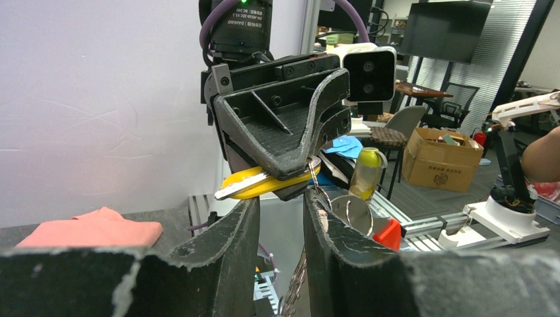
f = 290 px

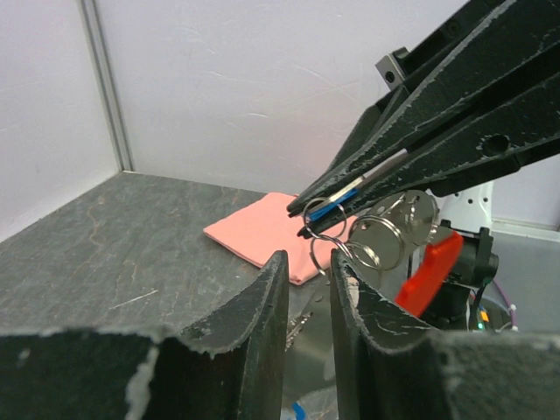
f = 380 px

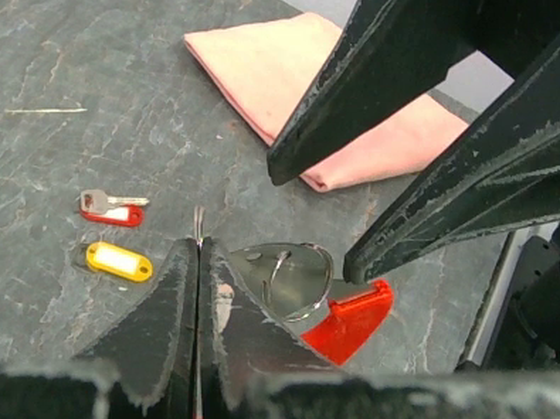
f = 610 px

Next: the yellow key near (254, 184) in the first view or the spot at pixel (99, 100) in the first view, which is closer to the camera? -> the yellow key near (254, 184) in the first view
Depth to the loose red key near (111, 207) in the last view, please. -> 462 mm
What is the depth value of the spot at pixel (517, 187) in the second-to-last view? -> 703 mm
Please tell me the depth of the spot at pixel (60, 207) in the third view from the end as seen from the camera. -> 679 mm
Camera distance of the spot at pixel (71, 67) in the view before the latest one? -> 818 mm
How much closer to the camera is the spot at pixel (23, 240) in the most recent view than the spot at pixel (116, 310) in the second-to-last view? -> 141 mm
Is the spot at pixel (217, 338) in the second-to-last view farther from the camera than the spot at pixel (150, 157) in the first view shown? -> no
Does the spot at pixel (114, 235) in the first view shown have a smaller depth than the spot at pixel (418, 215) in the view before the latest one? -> no
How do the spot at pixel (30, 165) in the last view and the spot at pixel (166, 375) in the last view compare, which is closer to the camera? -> the spot at pixel (166, 375) in the last view
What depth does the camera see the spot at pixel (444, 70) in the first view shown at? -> 3881 mm
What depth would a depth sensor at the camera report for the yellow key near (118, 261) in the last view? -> 429 mm
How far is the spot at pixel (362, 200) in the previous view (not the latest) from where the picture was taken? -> 145 mm
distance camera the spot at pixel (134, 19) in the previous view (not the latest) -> 812 mm
